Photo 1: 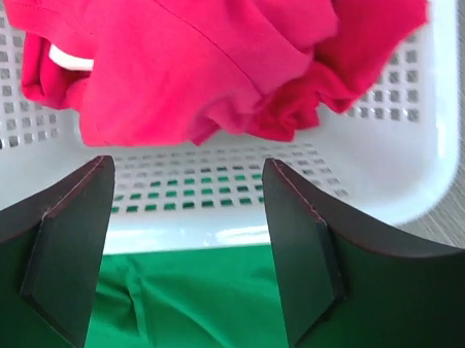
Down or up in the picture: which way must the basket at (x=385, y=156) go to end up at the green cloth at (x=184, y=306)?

down

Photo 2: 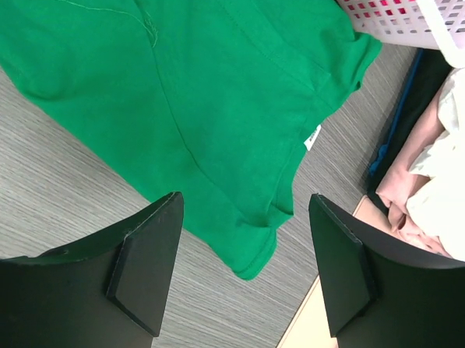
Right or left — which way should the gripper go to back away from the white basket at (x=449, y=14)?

left

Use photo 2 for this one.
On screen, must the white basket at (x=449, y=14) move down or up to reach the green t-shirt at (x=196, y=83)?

down

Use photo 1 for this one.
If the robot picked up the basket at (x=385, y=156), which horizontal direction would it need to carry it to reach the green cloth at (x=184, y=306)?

left

